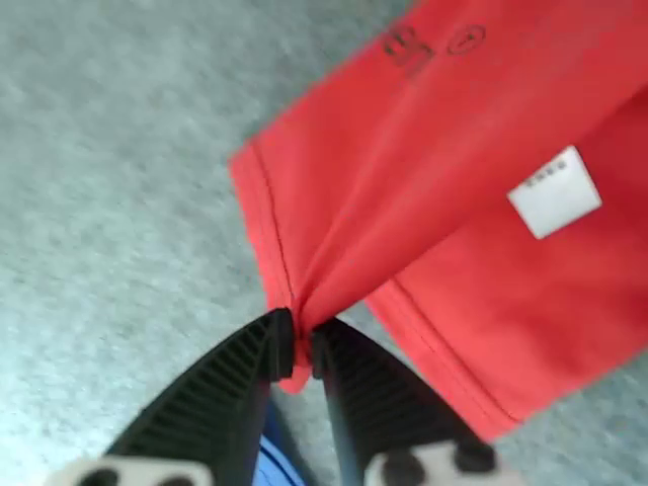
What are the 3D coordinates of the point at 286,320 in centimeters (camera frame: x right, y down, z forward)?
(-1.0, 2.1, 12.4)

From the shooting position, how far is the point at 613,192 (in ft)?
0.582

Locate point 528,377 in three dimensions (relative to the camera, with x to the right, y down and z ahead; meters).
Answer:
(0.086, 0.055, 0.191)

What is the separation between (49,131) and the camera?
0.238m

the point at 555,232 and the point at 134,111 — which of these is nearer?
the point at 555,232

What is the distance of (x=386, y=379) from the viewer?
0.100 metres

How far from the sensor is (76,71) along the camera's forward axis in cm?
22.8

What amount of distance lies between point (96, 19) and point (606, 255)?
251 millimetres

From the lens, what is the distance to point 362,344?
0.377ft

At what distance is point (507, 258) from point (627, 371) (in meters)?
0.075

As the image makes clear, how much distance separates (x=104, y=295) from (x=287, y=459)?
0.427ft

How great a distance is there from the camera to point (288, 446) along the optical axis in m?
0.240

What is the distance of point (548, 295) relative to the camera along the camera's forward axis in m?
0.182

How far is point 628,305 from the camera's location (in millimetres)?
184

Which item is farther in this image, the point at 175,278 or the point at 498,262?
the point at 175,278

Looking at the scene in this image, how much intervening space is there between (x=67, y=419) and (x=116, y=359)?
0.190 feet

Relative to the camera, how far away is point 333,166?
0.624ft

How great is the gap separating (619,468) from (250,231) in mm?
201

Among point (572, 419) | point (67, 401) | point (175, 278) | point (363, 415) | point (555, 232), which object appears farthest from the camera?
point (67, 401)

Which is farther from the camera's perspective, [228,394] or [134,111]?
[134,111]

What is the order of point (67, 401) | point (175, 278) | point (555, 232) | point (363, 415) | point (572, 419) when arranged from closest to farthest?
point (363, 415) → point (555, 232) → point (572, 419) → point (175, 278) → point (67, 401)

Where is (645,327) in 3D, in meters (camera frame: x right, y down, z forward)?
(0.130, 0.034, 0.184)

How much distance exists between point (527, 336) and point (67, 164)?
23.6cm
